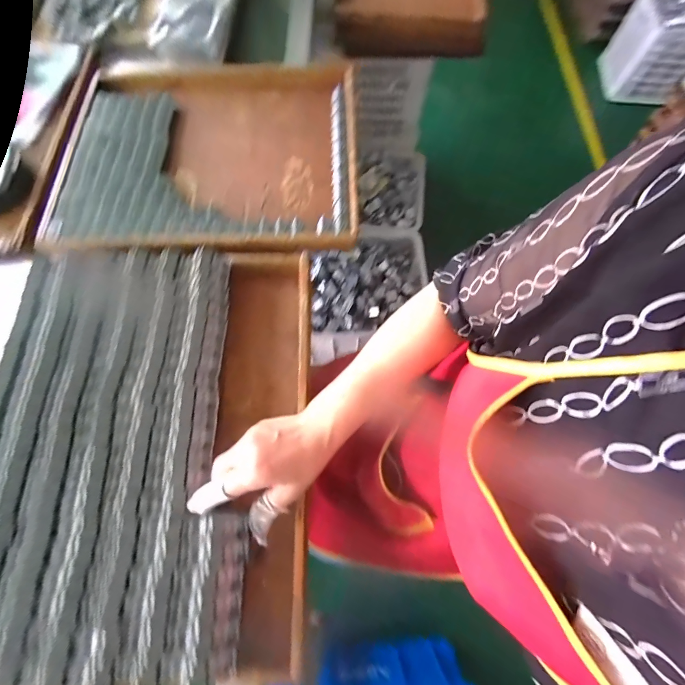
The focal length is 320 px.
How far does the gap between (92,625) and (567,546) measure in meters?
0.431

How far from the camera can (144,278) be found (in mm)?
435

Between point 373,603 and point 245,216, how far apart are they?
1146 mm

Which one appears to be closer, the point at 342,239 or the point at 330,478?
the point at 342,239

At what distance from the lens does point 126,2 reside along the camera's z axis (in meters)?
0.702

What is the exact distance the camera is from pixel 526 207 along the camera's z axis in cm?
203.8

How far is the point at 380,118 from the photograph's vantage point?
44.62 inches

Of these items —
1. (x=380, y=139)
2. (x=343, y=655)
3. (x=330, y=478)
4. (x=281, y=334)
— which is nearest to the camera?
(x=281, y=334)

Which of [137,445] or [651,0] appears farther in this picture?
[651,0]

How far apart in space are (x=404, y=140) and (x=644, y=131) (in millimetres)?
1272

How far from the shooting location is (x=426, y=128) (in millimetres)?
1883

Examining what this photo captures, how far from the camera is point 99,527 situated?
13.64 inches

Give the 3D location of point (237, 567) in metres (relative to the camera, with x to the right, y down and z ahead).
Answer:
(-0.113, 0.242, 0.347)

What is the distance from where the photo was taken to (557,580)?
0.182 meters

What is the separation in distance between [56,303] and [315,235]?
0.364 m

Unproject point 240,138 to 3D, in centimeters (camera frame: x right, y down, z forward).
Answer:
(-18.4, -36.8, 58.2)

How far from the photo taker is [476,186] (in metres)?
2.048

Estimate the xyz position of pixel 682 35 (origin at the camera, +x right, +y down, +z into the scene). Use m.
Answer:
(1.728, -1.559, 1.640)

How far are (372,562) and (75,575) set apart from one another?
407 mm

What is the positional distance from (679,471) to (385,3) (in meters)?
1.481

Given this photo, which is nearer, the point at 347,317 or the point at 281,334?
the point at 281,334

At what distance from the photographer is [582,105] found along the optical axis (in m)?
1.723

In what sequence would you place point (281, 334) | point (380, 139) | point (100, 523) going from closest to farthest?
point (100, 523), point (281, 334), point (380, 139)
